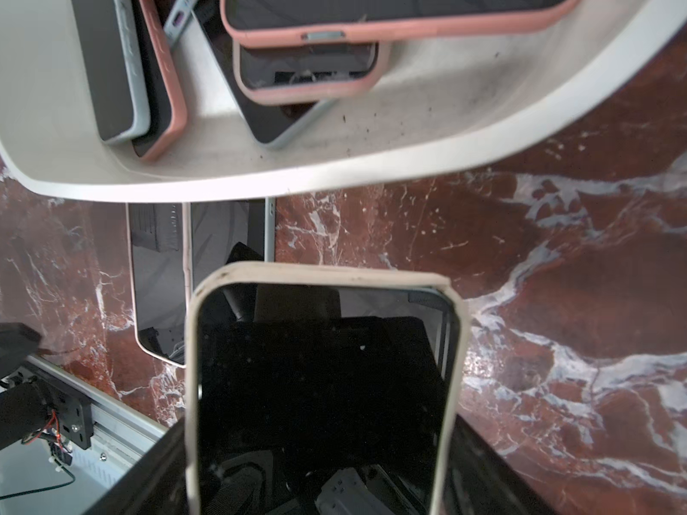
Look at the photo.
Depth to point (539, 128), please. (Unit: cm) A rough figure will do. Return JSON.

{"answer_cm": 8}

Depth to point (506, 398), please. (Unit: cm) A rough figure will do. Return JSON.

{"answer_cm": 17}

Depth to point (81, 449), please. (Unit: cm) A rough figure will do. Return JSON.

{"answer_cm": 36}

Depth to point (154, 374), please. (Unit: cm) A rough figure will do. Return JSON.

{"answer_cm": 28}

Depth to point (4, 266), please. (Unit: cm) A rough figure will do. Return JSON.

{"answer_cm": 37}

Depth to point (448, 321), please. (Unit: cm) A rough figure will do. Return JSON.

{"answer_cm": 8}

